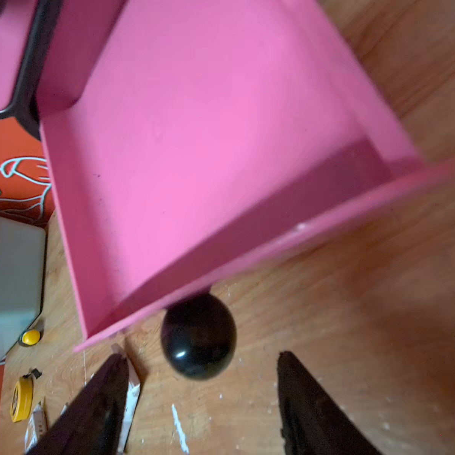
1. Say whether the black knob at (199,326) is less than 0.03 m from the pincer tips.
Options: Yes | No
Yes
